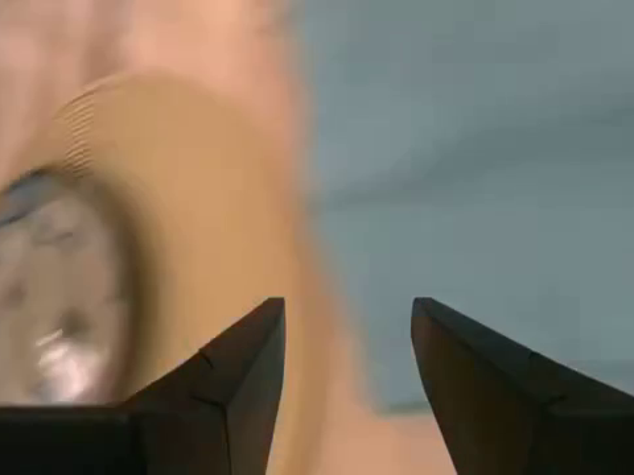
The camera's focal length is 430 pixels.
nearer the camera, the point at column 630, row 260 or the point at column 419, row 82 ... the point at column 630, row 260
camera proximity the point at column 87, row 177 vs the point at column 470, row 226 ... the point at column 470, row 226
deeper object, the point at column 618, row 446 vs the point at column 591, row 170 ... the point at column 591, row 170
